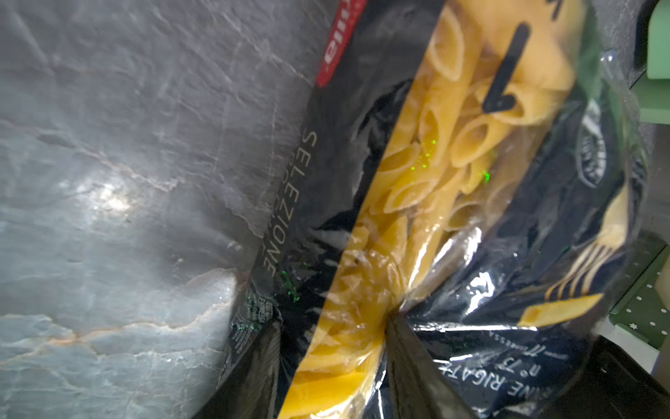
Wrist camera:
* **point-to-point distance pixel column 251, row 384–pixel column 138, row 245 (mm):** 62
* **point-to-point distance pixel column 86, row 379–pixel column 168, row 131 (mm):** 100
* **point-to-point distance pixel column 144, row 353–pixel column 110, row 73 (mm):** 102
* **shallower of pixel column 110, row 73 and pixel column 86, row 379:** pixel column 110, row 73
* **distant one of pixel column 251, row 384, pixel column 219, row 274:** pixel column 219, row 274
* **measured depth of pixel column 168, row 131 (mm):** 77
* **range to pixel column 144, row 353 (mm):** 100
